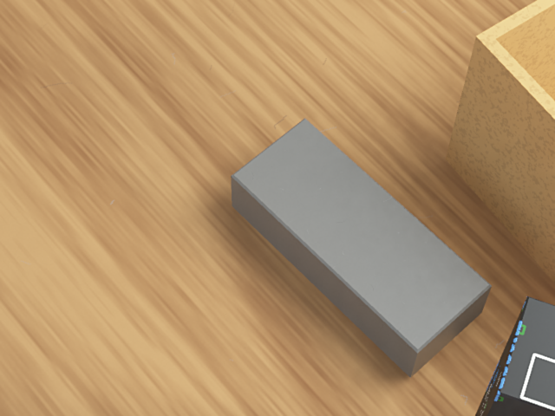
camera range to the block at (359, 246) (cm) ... 67.5
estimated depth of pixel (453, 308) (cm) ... 65.8
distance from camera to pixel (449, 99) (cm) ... 76.6
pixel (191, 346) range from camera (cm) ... 68.6
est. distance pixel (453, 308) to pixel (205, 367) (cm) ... 13.6
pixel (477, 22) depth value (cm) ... 79.4
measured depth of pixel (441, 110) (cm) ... 76.2
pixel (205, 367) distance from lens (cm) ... 68.0
